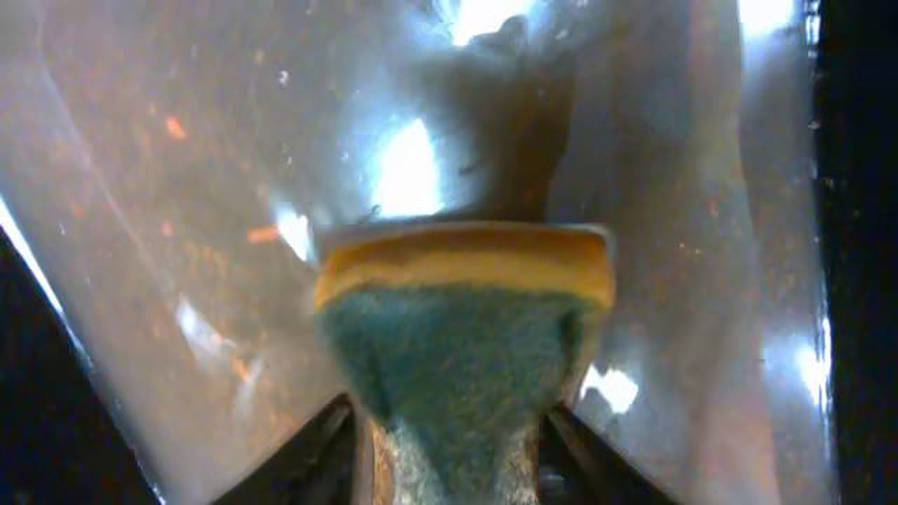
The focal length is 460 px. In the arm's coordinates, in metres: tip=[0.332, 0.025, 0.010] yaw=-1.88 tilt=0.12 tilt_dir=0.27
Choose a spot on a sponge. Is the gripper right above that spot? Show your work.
Sponge: at (463, 337)
Where the gripper would land: (444, 417)
Error right in the picture ≈ 0.004 m
Error up in the picture ≈ 0.023 m
Picture right, in the arm's axes = (cos(yaw), sin(yaw)) = (cos(-1.88), sin(-1.88)) = (-0.304, -0.953)
Picture up, in the arm's axes = (-sin(yaw), cos(yaw)) = (0.953, -0.304)
Move = error right × picture right + error up × picture up = 0.004 × (-0.304, -0.953) + 0.023 × (0.953, -0.304) = (0.021, -0.011) m
Goal = tip + move = (0.332, 0.025) + (0.021, -0.011) = (0.353, 0.014) m
Length of the move = √(0.021² + (-0.011)²) = 0.024 m
Lined up (within 0.02 m)? 0.024 ≥ 0.02, so no
